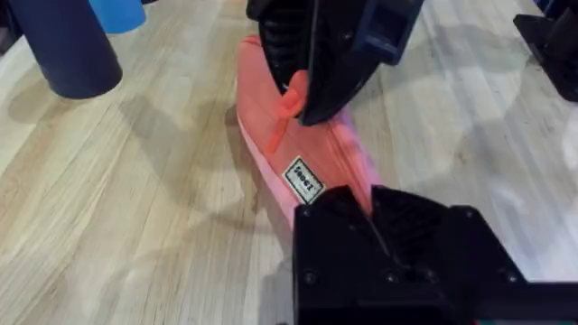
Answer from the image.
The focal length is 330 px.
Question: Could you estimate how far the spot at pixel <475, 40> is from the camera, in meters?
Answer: Roughly 0.501 m.

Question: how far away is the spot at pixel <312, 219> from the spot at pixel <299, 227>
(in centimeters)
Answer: Straight line: 0.8 cm.

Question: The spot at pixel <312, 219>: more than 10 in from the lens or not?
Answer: no

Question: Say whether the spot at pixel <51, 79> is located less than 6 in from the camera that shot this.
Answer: no

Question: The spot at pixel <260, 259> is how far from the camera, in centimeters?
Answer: About 26.8 cm from the camera.

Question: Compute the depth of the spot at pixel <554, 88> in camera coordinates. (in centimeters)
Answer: 44.7 cm from the camera.

